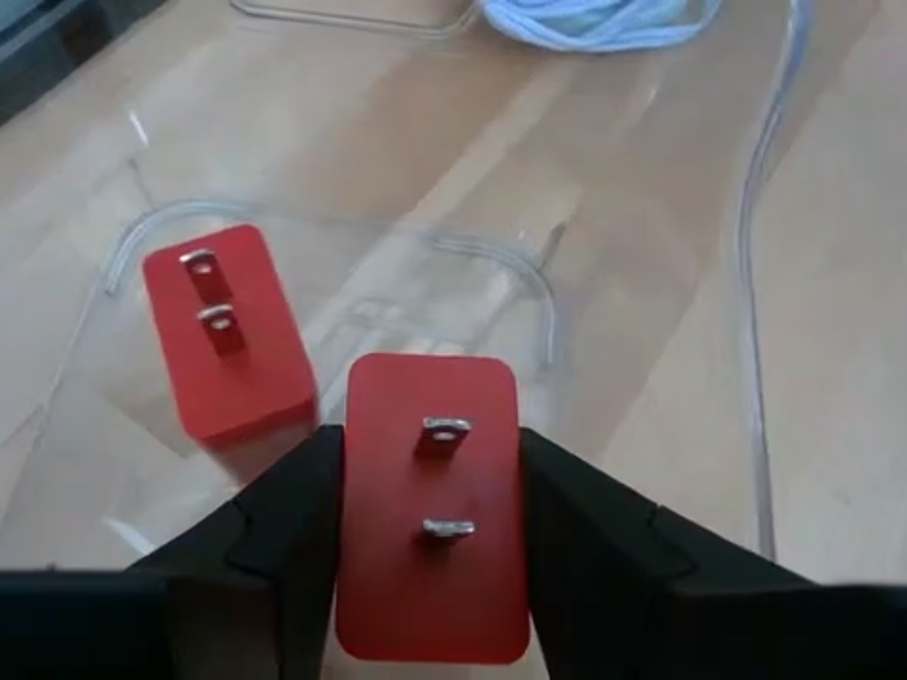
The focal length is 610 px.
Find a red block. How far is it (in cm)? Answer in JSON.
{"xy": [239, 367], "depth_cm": 12.2}
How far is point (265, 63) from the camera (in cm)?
24.1
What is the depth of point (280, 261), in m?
0.202
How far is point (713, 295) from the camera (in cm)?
19.7
